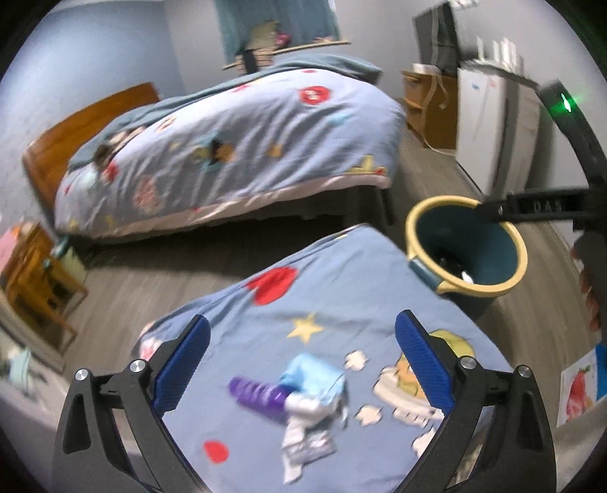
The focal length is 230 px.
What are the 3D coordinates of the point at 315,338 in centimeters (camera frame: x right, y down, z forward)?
(1.7, 12.5, 31.9)

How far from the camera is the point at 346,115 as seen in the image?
0.414 m

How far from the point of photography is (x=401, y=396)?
0.230 meters

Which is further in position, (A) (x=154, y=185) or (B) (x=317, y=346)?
(A) (x=154, y=185)

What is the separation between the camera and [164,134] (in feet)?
1.979

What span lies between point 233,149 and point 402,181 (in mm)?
781

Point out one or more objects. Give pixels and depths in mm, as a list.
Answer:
- crumpled purple-and-blue wrappers (294,398): 221 mm
- patterned blue bedsheet (342,281): 377 mm

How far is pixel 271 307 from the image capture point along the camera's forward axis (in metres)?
0.363

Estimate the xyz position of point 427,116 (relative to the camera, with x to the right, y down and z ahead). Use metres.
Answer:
(0.736, -0.794, 1.080)

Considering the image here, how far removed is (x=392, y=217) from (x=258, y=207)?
1.231 ft

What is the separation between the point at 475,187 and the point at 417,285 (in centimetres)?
85.0

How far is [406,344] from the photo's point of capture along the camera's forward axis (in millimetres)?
95

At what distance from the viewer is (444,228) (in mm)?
470

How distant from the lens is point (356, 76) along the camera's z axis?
0.548 meters

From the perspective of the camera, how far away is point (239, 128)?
0.532 m

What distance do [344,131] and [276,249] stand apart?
1.589 ft

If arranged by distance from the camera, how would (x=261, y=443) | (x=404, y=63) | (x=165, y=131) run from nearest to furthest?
(x=261, y=443) < (x=165, y=131) < (x=404, y=63)

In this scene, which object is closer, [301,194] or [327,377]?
[327,377]
